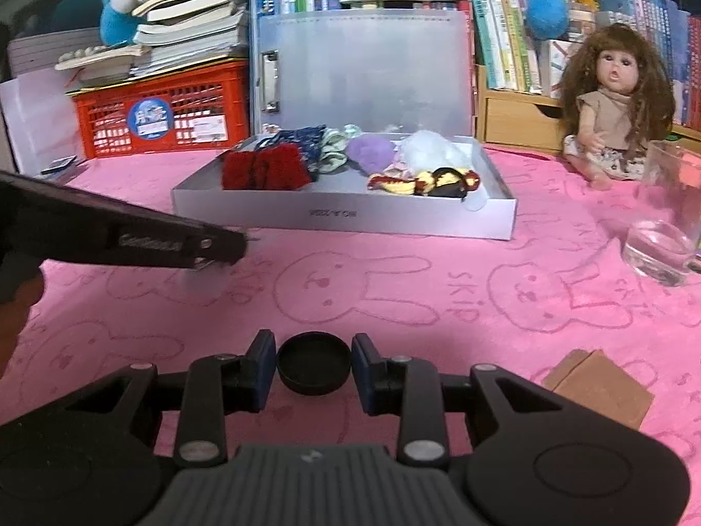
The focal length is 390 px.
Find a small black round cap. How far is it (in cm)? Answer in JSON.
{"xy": [314, 376], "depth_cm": 13.9}
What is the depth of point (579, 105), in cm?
42.2
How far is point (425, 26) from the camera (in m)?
0.480
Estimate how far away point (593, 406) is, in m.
0.139
